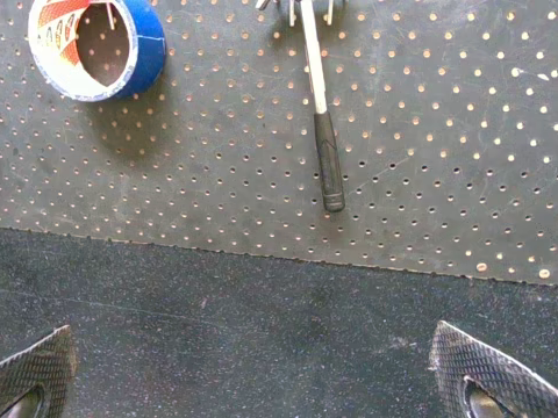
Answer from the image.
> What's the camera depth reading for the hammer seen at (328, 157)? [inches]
13.1
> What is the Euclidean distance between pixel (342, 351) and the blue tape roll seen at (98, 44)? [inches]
12.7
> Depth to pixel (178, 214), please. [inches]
15.1
